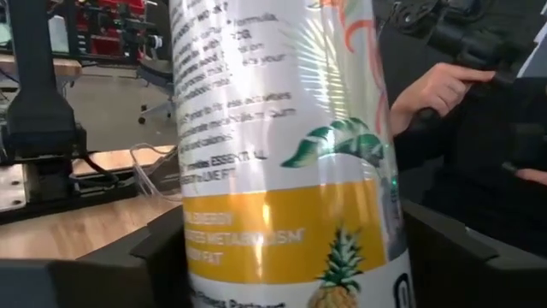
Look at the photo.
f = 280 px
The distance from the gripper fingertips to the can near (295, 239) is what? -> 5 centimeters
